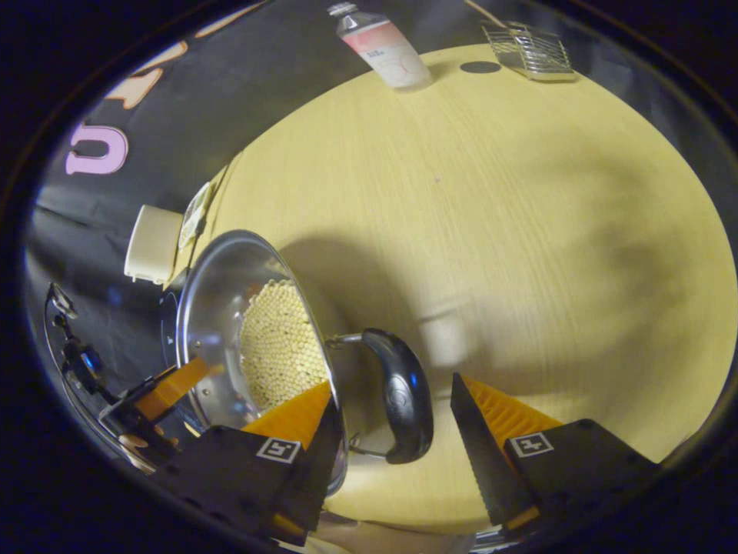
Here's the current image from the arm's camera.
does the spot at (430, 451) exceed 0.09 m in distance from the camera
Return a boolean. true
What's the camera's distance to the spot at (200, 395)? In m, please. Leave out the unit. 0.227
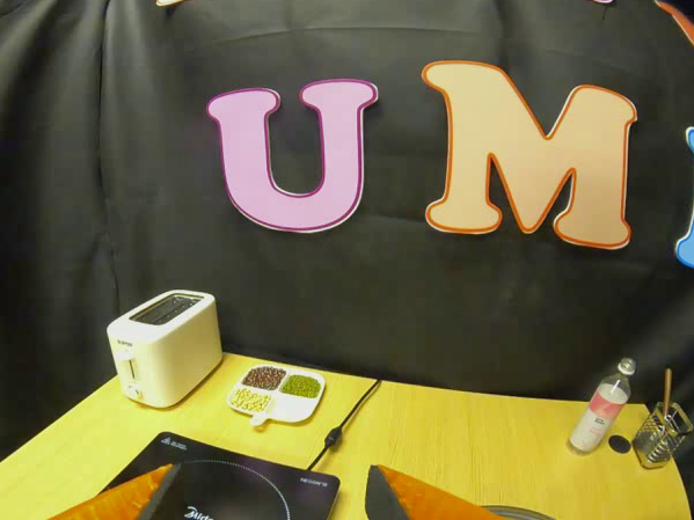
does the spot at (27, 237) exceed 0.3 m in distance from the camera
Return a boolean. true
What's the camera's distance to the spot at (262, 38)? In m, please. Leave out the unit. 0.542
